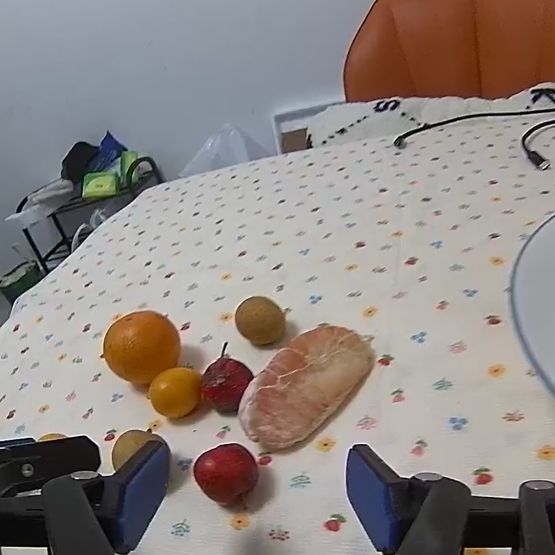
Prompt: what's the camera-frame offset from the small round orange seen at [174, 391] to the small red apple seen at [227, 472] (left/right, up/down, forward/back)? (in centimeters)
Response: 2.8 cm right, 2.3 cm down, 5.4 cm back

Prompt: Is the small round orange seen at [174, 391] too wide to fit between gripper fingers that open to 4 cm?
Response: No

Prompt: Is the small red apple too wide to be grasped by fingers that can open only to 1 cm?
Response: Yes

